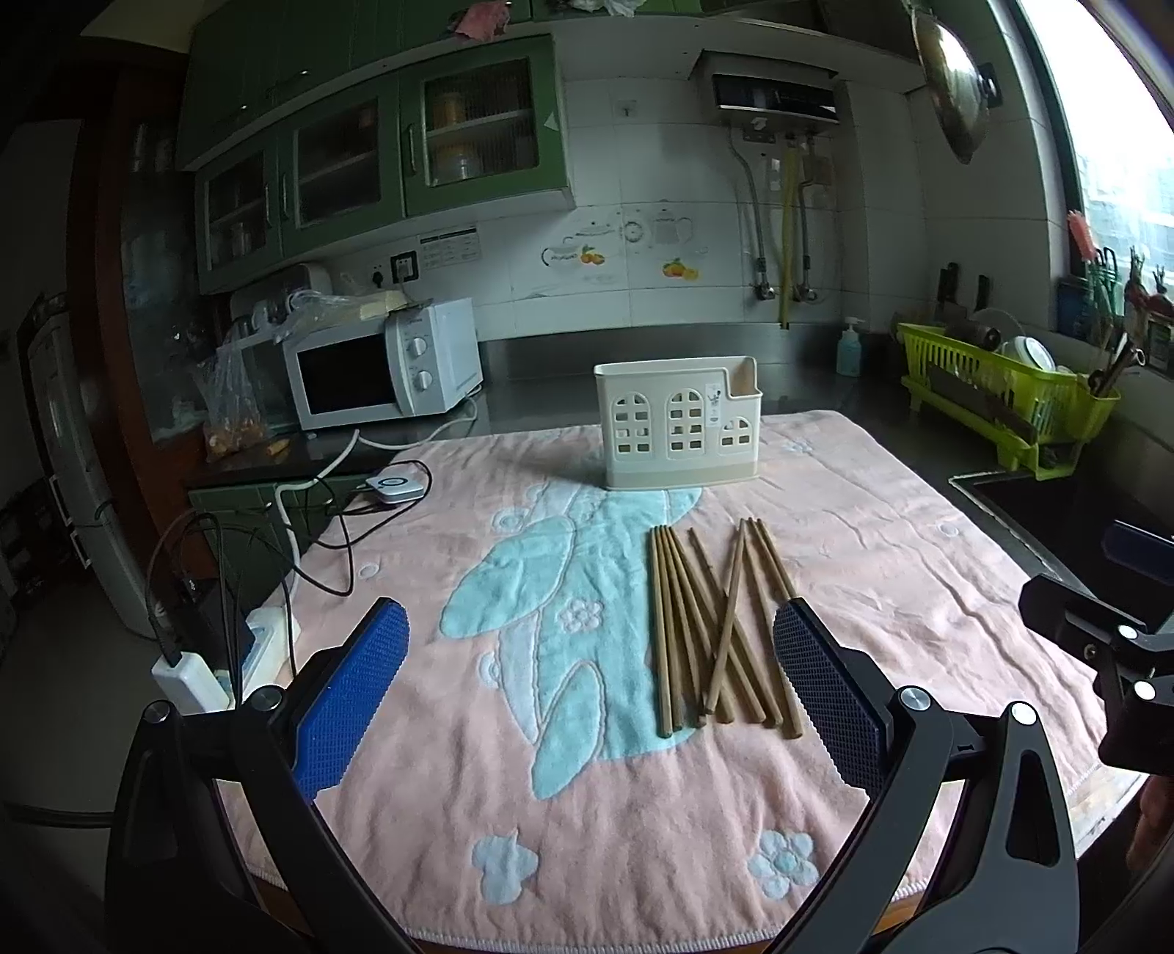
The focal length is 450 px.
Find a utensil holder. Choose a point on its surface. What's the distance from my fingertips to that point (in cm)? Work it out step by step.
Where the fingertips would meet: at (590, 592), depth ~ 13.1 cm
Utensil holder: at (679, 423), depth ~ 51.1 cm
Forward = object depth - fingertip depth = 51.1 - 13.1 = 38.0 cm
Right of the fingertips ~ 10.1 cm
Down from the fingertips ~ -9.4 cm
Total distance = sqrt(forward**2 + right**2 + down**2) = sqrt(38.0**2 + 10.1**2 + (-9.4)**2) = 40.4 cm
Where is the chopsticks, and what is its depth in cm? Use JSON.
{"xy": [705, 632], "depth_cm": 31.6}
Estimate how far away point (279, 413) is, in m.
1.07
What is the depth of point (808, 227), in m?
1.07
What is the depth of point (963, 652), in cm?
24.1
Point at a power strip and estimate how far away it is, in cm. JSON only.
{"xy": [267, 649], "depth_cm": 28.1}
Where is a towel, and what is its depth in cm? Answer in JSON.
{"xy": [918, 588], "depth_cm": 32.0}
